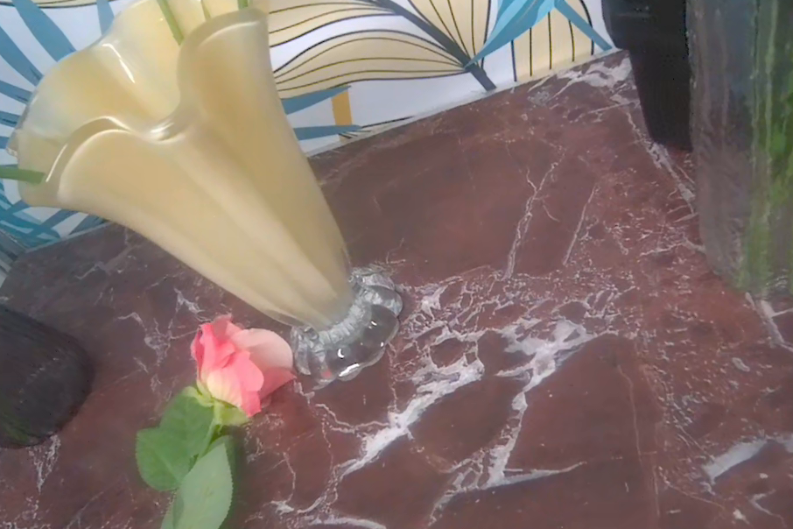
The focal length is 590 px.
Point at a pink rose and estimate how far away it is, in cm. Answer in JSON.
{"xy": [243, 358], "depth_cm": 41.1}
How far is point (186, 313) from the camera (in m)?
0.55
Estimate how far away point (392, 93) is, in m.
0.59
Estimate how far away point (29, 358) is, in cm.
49.9
